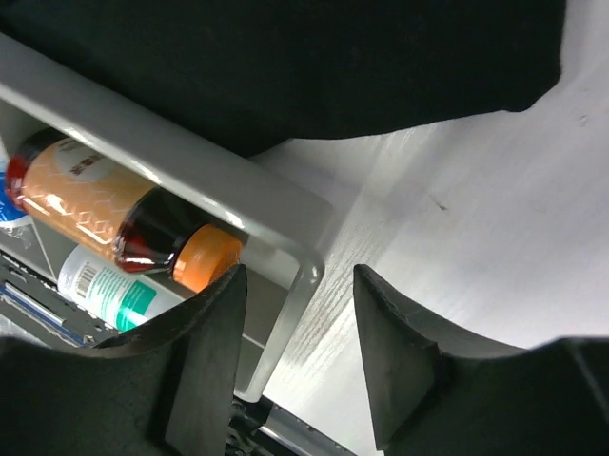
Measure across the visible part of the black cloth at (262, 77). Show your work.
True span ~ 15.8 cm
Opposite edges: (89, 77), (558, 77)
Span in pixels = 558 - 89 = 469 px
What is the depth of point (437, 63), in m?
0.098
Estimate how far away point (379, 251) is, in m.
0.164
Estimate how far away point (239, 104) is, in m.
0.123
